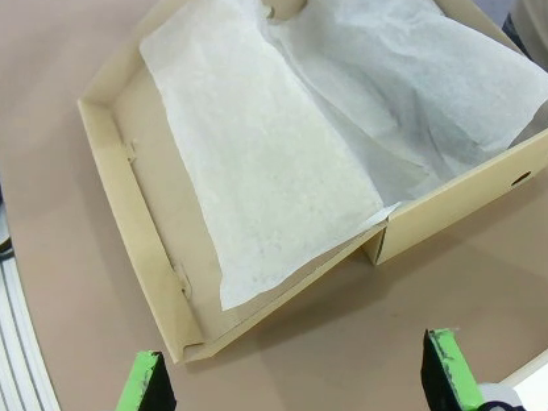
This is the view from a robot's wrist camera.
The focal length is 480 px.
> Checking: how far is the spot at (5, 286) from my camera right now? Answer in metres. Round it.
Around 0.63 m.
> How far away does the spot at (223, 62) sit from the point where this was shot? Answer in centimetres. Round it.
I'd estimate 45 cm.
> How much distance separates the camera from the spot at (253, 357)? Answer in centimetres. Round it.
Roughly 43 cm from the viewpoint.
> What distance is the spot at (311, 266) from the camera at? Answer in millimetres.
Roughly 393 mm.
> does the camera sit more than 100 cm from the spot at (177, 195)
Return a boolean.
False
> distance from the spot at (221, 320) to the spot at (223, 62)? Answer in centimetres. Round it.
Somewhere around 25 cm.
